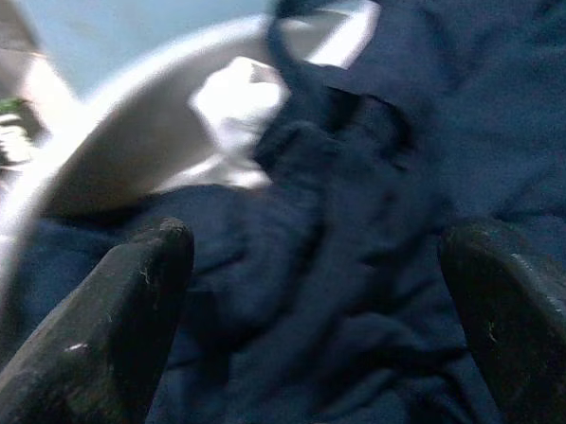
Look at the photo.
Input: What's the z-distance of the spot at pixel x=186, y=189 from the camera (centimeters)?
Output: About 18.8 cm.
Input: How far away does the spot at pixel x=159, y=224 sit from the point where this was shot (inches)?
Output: About 3.6 in.
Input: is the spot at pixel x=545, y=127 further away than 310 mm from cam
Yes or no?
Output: No.
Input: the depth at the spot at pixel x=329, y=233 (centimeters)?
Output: About 13.3 cm.
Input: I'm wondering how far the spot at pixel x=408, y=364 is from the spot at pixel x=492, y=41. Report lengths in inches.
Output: About 5.3 in.
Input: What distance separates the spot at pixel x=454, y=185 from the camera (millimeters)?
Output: About 140 mm.
